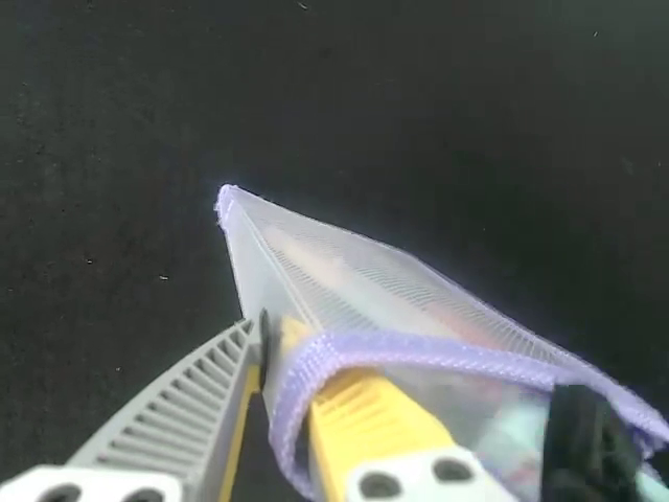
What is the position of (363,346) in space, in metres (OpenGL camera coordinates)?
(0.009, -0.023, -0.104)

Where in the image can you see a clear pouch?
(365, 294)

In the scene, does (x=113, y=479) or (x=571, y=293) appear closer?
(x=113, y=479)

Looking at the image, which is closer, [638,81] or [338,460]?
[338,460]

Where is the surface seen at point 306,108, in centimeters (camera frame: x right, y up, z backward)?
(-1.1, 9.5, -33.3)

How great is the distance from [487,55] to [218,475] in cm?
35.8

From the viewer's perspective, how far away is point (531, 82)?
360mm

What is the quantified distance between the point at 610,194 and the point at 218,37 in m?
0.307

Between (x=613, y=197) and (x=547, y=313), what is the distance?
4.11 inches

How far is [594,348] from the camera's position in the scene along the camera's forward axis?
0.336 metres

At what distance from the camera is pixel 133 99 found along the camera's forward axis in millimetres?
317

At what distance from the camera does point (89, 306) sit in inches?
11.55

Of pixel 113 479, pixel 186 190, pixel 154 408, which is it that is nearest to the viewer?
pixel 113 479

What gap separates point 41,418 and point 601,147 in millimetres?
423

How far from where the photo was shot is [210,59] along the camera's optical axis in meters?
0.329

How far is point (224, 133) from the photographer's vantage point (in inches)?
12.69

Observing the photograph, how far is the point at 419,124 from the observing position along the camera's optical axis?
1.126 feet

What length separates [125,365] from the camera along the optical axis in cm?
29.1
